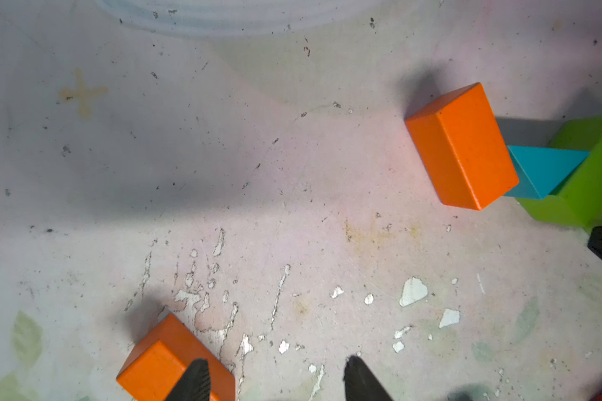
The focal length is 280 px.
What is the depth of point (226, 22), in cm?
15.6
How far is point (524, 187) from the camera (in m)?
0.167
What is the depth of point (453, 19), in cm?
17.4
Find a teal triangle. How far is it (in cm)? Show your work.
Location: (545, 165)
Endpoints: (545, 196), (548, 148)
Apparent span = sqrt((548 - 545)**2 + (196 - 148)**2) = 48 px
Real span ~ 2.6 cm
Depth = focal length * real span / apparent span = 280 * 2.6 / 48 = 15.2 cm
